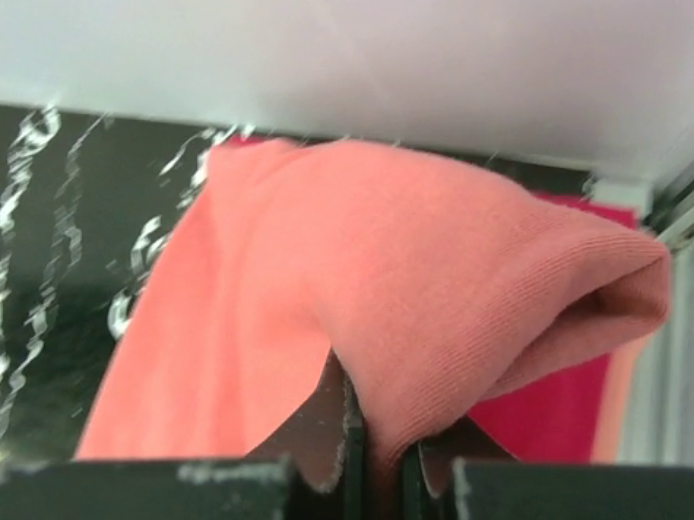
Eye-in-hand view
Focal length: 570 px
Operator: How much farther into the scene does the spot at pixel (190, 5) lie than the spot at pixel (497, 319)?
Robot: Roughly 168 mm farther from the camera.
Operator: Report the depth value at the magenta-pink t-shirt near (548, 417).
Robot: Its depth is about 245 mm.
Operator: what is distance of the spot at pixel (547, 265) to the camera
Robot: Looks like 101 mm.
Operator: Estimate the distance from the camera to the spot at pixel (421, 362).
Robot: That's 100 mm.
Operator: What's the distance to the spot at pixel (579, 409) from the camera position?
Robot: 245 mm or so.
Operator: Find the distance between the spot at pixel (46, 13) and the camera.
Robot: Roughly 303 mm.
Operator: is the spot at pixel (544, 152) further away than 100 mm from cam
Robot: yes
